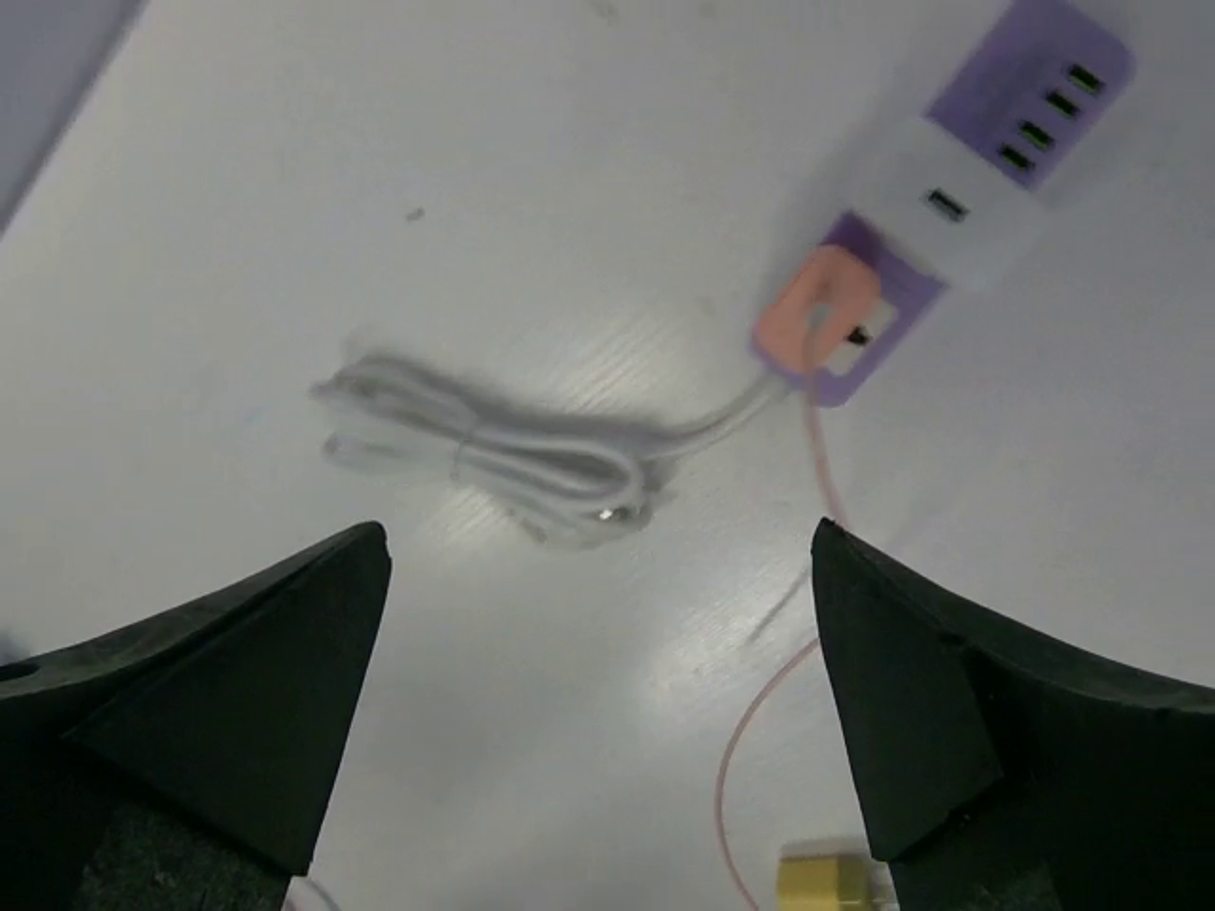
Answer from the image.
Could you tell me how long the white charger is in the real world?
Answer: Around 2.0 inches
Which one is closer up, the purple power strip or the white charger?
Answer: The white charger
If you stretched a string from the yellow plug at (811, 883) straight to the white charger at (946, 209), how long would it be?
Answer: Around 12.9 inches
Tell me the distance from the viewpoint to the yellow plug.
Answer: Around 14.7 inches
